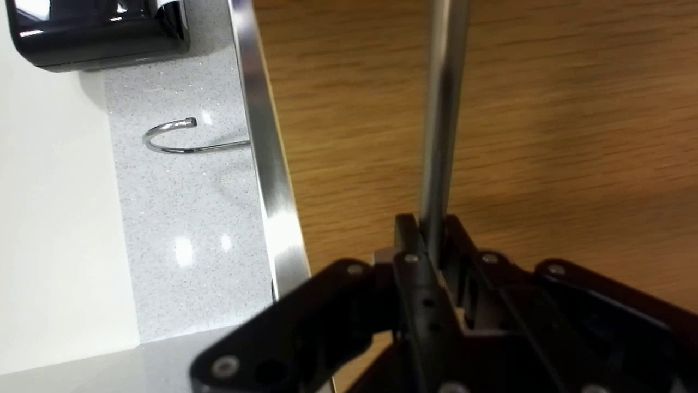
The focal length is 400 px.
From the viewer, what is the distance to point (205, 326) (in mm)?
1080

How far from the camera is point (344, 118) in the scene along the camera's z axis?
6.81 inches

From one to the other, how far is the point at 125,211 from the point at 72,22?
463 mm

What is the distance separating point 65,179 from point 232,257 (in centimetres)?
47.8

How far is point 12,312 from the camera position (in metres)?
1.033

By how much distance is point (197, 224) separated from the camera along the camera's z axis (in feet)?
3.560

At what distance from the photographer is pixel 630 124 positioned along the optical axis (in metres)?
0.187

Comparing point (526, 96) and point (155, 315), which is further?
point (155, 315)

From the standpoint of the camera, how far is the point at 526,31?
0.558 ft

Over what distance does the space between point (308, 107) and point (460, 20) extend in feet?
0.231

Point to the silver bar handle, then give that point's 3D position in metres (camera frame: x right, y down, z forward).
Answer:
(449, 88), at (0.033, -0.038, 0.138)

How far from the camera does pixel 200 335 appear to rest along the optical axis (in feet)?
3.446

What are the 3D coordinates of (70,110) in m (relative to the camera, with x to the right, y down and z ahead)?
(-0.749, -0.231, 1.062)

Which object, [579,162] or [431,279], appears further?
[579,162]

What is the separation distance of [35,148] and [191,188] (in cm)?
40.8

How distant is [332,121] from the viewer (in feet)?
0.568

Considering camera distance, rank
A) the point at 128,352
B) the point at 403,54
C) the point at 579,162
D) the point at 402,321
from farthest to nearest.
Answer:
the point at 128,352 > the point at 579,162 > the point at 403,54 > the point at 402,321

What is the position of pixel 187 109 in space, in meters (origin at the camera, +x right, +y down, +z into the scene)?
(-0.451, -0.241, 1.094)
